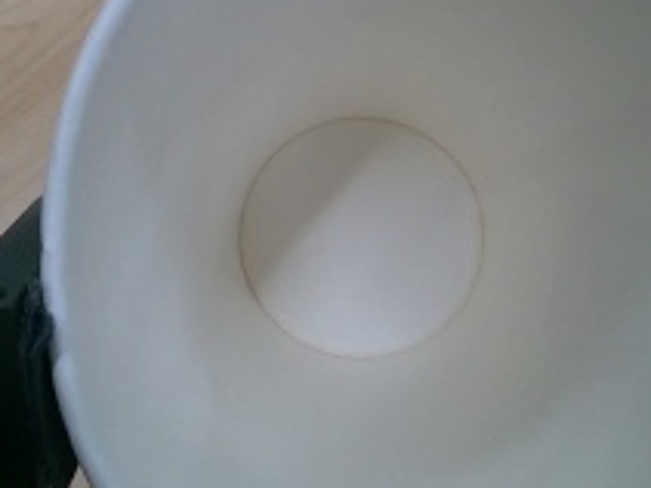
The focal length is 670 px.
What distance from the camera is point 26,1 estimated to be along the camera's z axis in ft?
0.635

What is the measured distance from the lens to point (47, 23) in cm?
19.3

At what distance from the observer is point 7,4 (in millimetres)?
192

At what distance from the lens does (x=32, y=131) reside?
7.20 inches

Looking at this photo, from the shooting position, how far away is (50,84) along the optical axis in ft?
0.616
